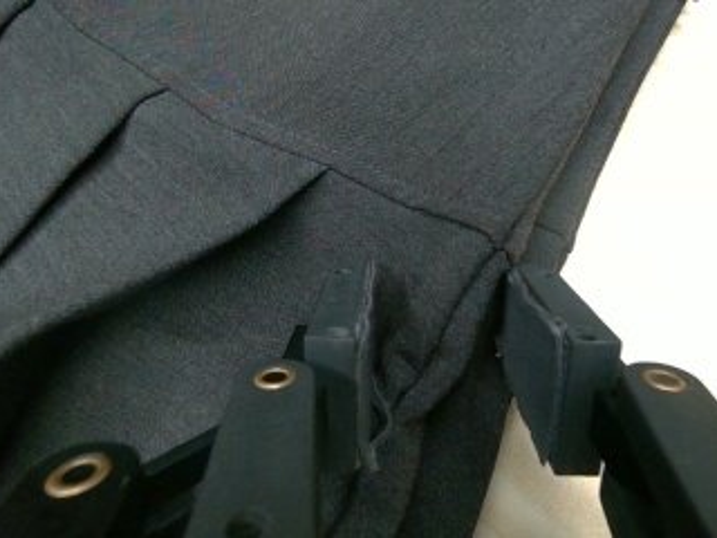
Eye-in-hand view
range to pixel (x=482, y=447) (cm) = 9.3
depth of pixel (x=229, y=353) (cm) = 11.1
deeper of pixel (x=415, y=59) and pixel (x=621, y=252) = pixel (x=415, y=59)
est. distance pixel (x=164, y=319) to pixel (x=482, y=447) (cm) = 7.7
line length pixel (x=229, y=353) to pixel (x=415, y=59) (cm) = 9.8
